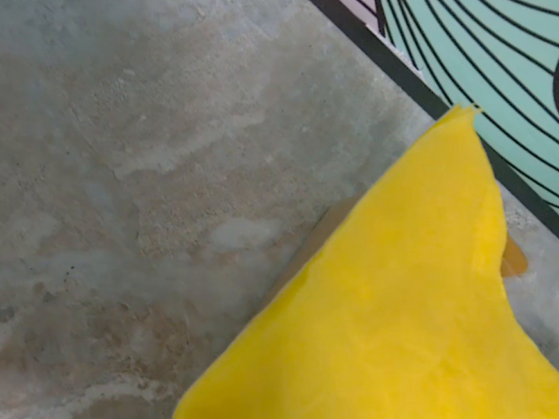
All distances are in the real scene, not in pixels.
Estimate the distance that separates pixel <346, 73> and pixel <199, 330>.
around 161 millimeters
Estimate the distance that separates pixel <282, 104> and pixel <120, 83>.
around 82 millimeters
Estimate the distance that separates pixel <233, 18> and pixel <470, 375>.
around 186 millimeters
If I'm looking through this camera, how far away is pixel <346, 73>?
around 260 millimeters
If I'm looking through this camera, how far away is pixel <199, 330>?
around 167 millimeters
